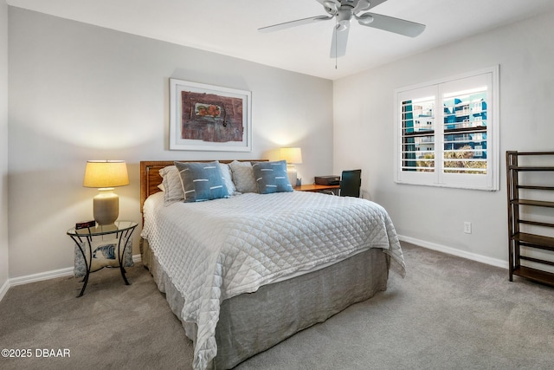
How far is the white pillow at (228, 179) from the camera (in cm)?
314.1
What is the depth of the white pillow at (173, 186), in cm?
279.9
